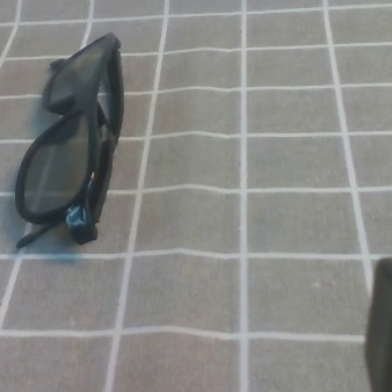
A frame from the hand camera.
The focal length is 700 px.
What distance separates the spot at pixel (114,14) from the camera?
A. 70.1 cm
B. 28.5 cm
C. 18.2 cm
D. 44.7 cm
D.

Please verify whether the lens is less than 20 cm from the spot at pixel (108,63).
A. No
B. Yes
A.

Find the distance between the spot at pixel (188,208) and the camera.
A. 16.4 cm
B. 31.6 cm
B.

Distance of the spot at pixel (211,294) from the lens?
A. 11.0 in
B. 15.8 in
A.

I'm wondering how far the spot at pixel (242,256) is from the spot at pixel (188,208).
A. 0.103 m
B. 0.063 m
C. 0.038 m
C.

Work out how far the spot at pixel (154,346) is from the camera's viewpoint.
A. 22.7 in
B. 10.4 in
B.

